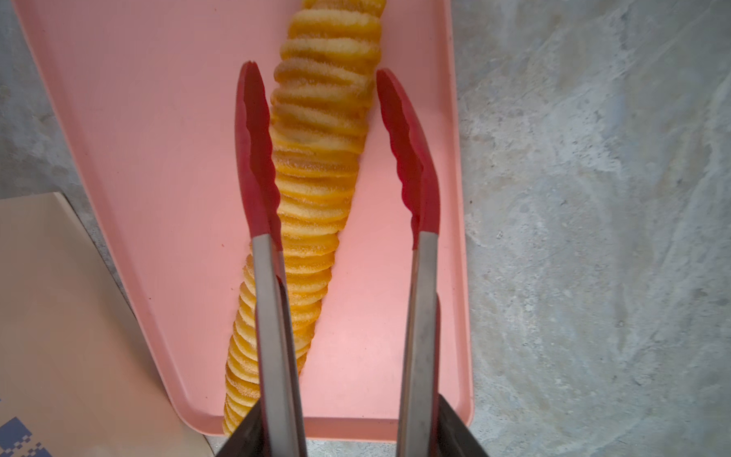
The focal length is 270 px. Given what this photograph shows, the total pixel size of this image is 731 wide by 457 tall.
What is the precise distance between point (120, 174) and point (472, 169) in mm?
255

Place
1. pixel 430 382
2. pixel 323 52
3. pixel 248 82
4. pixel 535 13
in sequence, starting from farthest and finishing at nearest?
pixel 535 13
pixel 323 52
pixel 248 82
pixel 430 382

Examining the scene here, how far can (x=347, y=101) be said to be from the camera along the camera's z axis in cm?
14.1

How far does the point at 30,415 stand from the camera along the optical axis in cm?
15.8

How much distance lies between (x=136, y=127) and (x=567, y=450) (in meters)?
0.393

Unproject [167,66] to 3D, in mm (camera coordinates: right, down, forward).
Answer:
(-131, -99, 182)

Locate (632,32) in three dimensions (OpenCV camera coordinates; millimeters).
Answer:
(133, -91, 153)

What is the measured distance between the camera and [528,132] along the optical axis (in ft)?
0.551

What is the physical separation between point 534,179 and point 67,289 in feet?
1.145

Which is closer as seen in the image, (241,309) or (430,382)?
(430,382)

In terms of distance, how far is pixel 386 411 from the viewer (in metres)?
0.223

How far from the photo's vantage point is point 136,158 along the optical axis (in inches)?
7.84

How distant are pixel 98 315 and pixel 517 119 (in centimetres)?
34.2

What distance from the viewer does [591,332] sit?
18.8cm

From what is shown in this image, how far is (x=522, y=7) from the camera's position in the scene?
0.156 m

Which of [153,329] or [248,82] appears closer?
[248,82]

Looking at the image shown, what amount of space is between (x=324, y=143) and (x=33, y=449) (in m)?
0.253

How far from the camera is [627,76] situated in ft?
0.514

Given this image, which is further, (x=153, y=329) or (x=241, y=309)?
(x=153, y=329)

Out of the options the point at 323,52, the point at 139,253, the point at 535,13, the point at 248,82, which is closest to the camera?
the point at 248,82

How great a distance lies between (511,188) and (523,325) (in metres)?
0.089

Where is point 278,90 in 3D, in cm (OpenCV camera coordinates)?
(-4.4, -6.4, 14.2)

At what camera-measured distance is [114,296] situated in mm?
233
